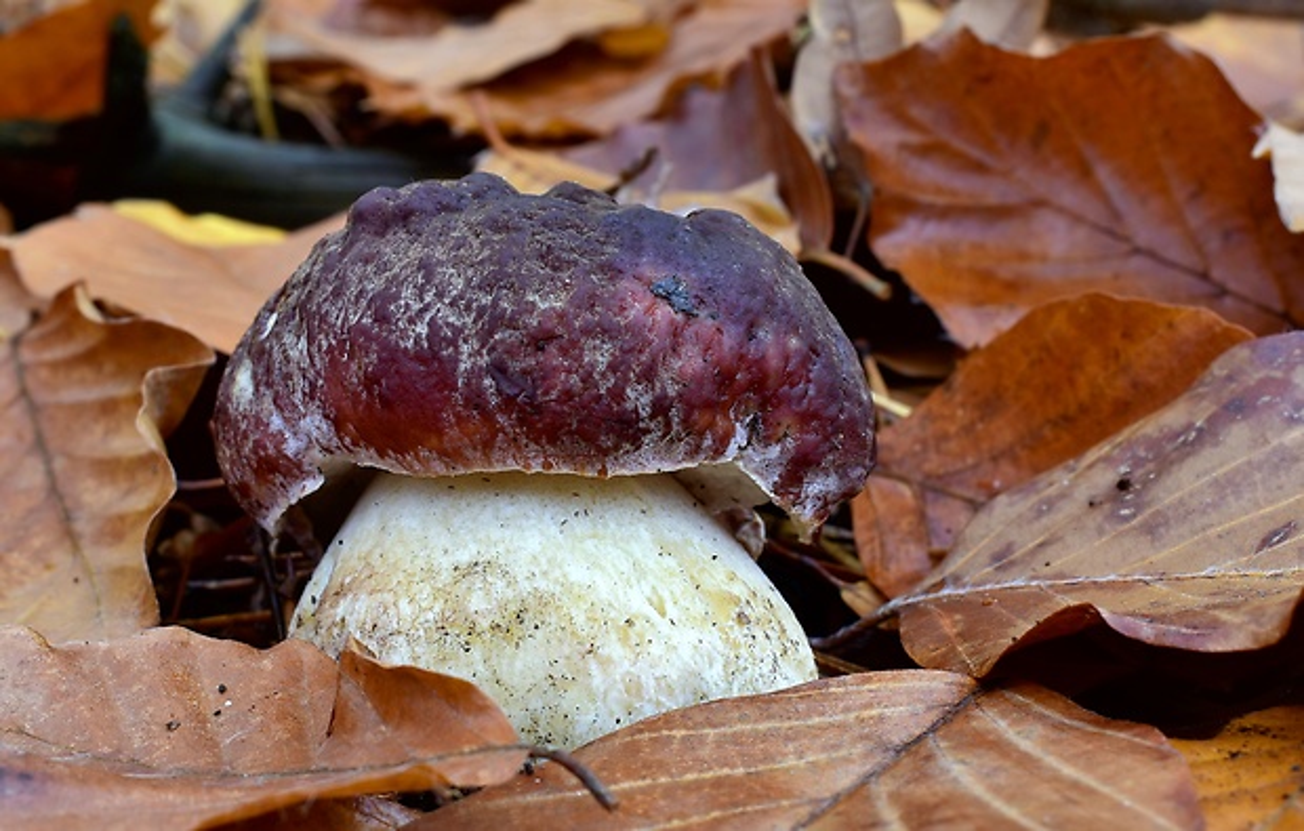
the white mushroom stem at (554, 596) camera depth:
25 centimeters
the curled dry leaf at (1141, 531)/the dry brown leaf at (1025, 417) closer to camera:
the curled dry leaf
the white mushroom stem at (554, 596) span:
6 centimeters
width of the mushroom at (547, 447):
8 centimeters
